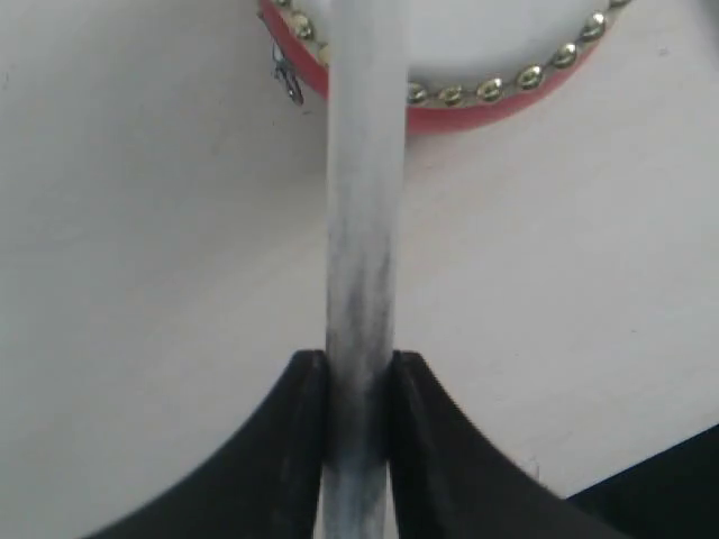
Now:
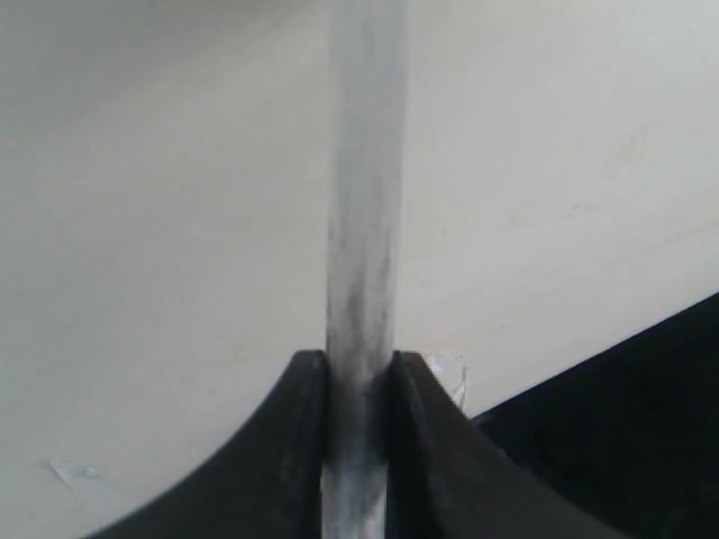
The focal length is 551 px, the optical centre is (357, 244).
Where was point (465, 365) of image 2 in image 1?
[540, 463]
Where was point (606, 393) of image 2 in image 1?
[669, 485]
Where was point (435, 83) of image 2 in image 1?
[503, 232]
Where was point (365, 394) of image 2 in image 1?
moved
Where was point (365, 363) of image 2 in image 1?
moved
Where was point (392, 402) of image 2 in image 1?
on the gripper
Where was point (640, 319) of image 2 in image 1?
[698, 423]
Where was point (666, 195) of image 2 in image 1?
[716, 317]
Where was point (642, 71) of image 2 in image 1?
[687, 213]
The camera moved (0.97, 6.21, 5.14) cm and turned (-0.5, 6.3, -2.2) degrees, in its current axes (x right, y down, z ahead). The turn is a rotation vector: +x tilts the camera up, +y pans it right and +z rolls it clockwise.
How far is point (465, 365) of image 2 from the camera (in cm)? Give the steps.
Same point in image 1: (540, 463)
Lens distortion: small
With the camera's turn undone = (540, 463) rotated by (0.5, -6.3, 2.2) degrees = (466, 457)
Shift in y = 457 - 365 = 92 px
Pixels from centre = 457 - 244 = 213 px
Depth = (focal length * move down - pixels from centre * move ahead) / shift = (551 * 6.21 - 213 * 5.14) / 92 = (3421.71 - 1094.82) / 92 = 2326.89 / 92 = 25.3 cm
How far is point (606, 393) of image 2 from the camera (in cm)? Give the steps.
Same point in image 1: (669, 485)
Lens distortion: small
With the camera's turn undone = (669, 485) rotated by (0.5, -6.3, 2.2) degrees = (584, 477)
Shift in y = 477 - 393 = 84 px
Pixels from centre = 477 - 244 = 233 px
Depth = (focal length * move down - pixels from centre * move ahead) / shift = (551 * 6.21 - 233 * 5.14) / 84 = (3421.71 - 1197.62) / 84 = 2224.09 / 84 = 26.5 cm
